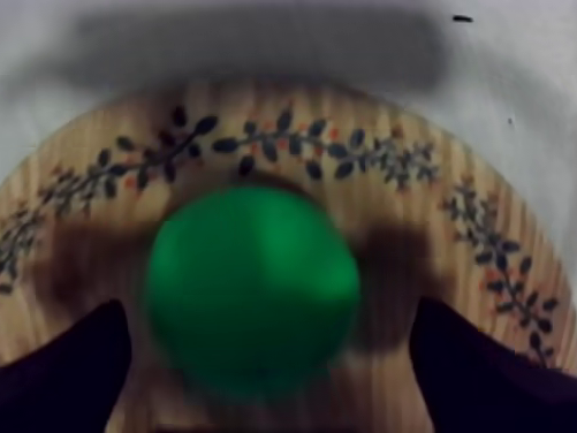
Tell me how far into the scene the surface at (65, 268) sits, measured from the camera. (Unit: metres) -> From the viewpoint of this photo, the surface at (65, 268) is 0.164 metres away.
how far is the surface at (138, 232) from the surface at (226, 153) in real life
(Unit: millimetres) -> The surface at (226, 153) and the surface at (138, 232) sit about 45 millimetres from each other.
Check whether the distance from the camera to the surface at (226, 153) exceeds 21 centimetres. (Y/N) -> N
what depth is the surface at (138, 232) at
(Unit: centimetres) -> In this image, the depth of the surface at (138, 232) is roughly 16.1 centimetres.
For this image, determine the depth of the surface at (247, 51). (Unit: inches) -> From the lens, the surface at (247, 51) is about 6.0 inches away.
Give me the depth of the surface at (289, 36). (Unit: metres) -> Relative to the camera, the surface at (289, 36) sits at a depth of 0.152 metres.
